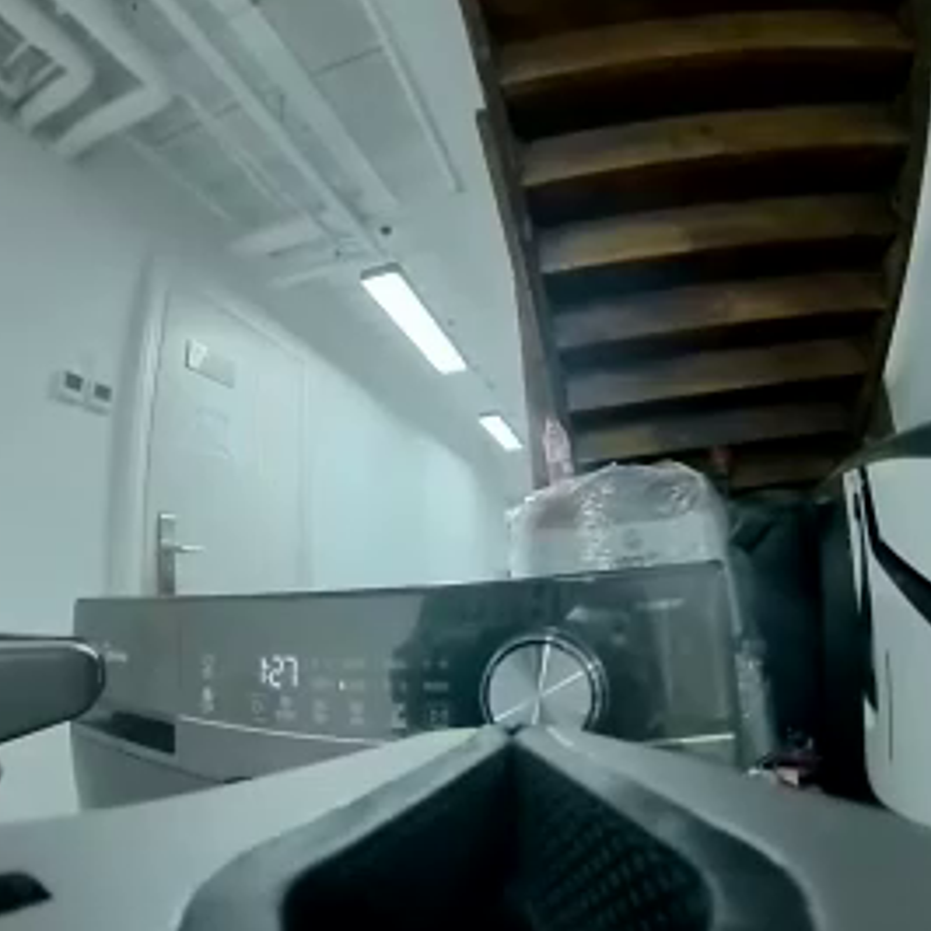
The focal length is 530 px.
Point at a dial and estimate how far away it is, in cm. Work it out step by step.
Position in the image: (547, 684)
Edge pixels: (484, 680), (603, 680)
Size in the image = 603 - 484 = 119 px
Real size ~ 6.2 cm
Distance = focal length * real size / size in the image = 530 * 6.2 / 119 = 27.6 cm
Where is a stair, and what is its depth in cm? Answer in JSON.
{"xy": [670, 190], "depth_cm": 144.5}
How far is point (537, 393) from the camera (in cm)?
219.1
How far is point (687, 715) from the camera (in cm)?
25.4
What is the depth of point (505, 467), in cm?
549.9
